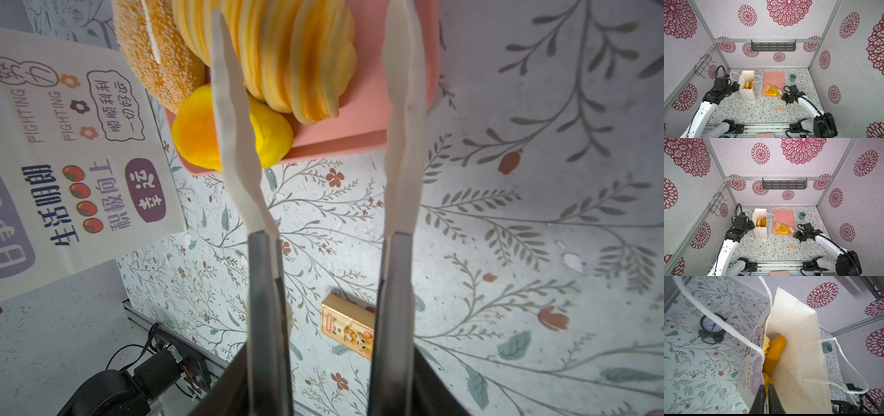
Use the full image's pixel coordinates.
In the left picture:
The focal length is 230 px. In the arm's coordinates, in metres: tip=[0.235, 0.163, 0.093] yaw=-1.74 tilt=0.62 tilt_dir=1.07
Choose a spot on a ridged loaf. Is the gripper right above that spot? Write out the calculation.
Ridged loaf: pixel (287, 54)
Where the gripper would land: (393, 252)
Offset right in the image ≈ -0.048 m
Offset up in the image ≈ 0.110 m
Image right, in the arm's axes = (cos(yaw), sin(yaw)) = (cos(-1.74), sin(-1.74)) = (-0.168, -0.986)
Image up, in the arm's axes = (-sin(yaw), cos(yaw)) = (0.986, -0.168)
Move = offset right × image right + offset up × image up = -0.048 × (-0.168, -0.986) + 0.110 × (0.986, -0.168) = (0.117, 0.029) m
New position = tip + move = (0.235, 0.163) + (0.117, 0.029) = (0.352, 0.192) m
Length of the move = √(0.117² + 0.029²) = 0.121 m
Lined up (within 0.02 m)? 0.121 ≥ 0.02, so no
